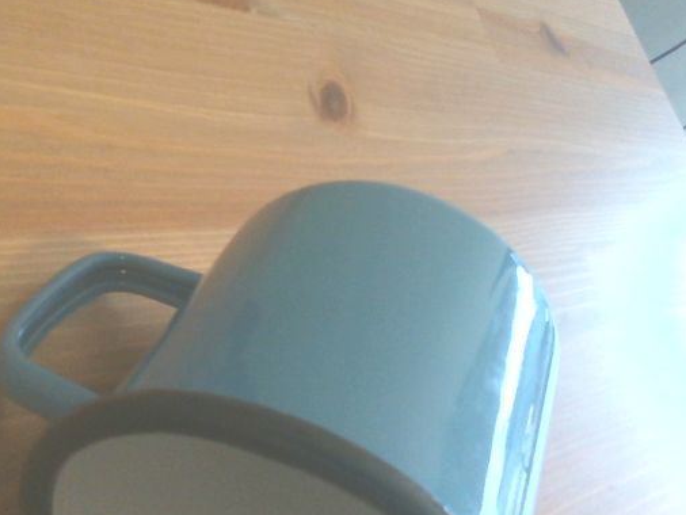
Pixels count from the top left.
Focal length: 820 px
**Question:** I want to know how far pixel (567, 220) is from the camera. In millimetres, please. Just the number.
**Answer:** 360

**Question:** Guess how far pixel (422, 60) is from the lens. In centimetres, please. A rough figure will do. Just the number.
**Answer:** 34

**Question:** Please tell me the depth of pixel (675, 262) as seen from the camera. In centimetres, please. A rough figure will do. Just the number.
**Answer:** 41

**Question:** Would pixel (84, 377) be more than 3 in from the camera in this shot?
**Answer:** Yes.

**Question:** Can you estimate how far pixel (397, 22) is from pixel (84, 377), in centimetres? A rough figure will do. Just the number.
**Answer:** 22

